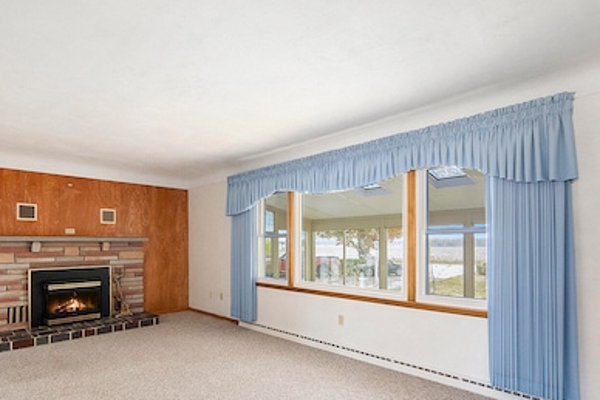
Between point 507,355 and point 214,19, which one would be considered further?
point 507,355

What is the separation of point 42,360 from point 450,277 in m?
4.11

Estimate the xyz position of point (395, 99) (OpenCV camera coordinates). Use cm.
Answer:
(73, -77, 315)

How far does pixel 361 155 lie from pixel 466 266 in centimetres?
145

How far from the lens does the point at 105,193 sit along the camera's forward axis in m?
5.39

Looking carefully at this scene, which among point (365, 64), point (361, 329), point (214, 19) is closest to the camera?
point (214, 19)

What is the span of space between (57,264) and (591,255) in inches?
224

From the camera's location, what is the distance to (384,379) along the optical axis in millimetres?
3212

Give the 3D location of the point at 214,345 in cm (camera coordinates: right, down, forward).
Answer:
(-104, 175, 413)

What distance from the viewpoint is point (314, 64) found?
250 cm

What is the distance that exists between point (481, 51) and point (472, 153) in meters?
0.92

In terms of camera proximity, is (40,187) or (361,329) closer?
(361,329)

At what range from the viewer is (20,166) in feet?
15.1

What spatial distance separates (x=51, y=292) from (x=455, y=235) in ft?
16.1

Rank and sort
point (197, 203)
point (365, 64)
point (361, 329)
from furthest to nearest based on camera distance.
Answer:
1. point (197, 203)
2. point (361, 329)
3. point (365, 64)

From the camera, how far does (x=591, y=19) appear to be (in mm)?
2180

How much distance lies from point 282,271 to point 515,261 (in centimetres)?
286

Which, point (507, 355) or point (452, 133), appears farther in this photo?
point (452, 133)

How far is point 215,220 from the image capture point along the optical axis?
5865mm

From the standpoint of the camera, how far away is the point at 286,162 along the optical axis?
4.68 metres

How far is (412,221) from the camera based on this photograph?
3.56 meters

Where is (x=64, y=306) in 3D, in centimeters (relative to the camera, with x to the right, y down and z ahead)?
(-326, 147, 464)

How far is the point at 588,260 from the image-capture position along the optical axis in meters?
2.65
